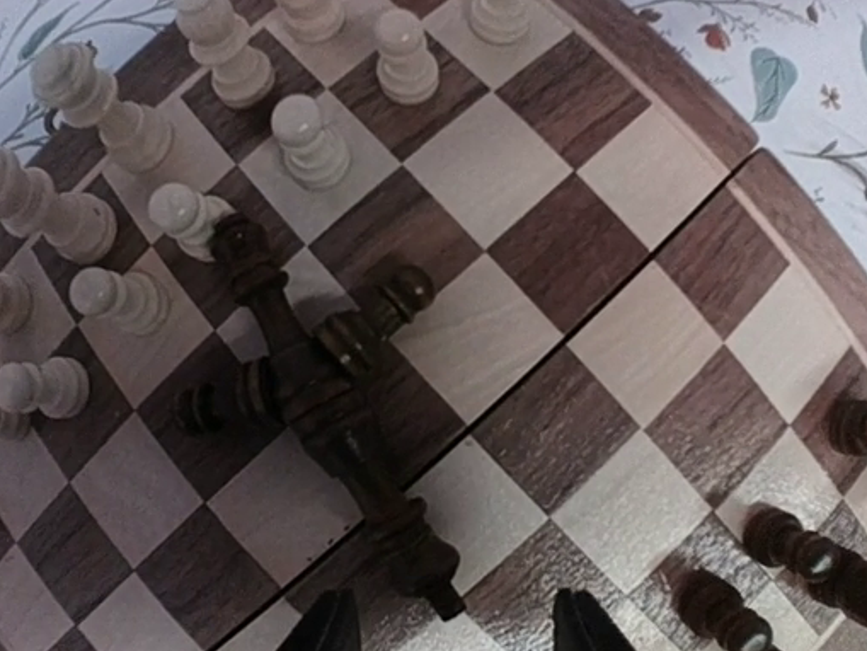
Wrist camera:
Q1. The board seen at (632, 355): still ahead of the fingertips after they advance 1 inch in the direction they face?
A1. yes

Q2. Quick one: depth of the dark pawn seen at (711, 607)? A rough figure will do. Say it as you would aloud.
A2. five inches

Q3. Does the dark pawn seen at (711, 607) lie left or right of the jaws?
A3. right

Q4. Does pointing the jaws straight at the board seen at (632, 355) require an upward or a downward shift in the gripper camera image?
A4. up

